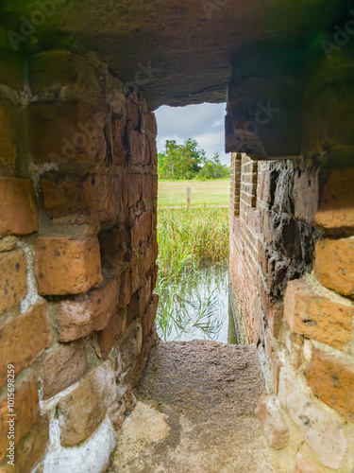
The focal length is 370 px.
How far does the crumbling stone block at [87, 405] lie from the point of view of this shot?
Answer:
641 millimetres
how far is the surface at [67, 43] from the crumbling stone block at [87, 405] in real life
Answer:
595 millimetres
What's the camera's distance to the surface at [11, 39]?
Answer:
556 millimetres
What's the straight distance from the surface at [11, 39] over to the surface at [26, 49]?
Answer:
25 millimetres
Estimate how far from the lens the surface at [67, 43] is.
Answer:
574 millimetres
Report the depth value at the surface at [26, 49].
Answer:
576 millimetres
The surface at [76, 140] — depth?
Answer:
591 millimetres
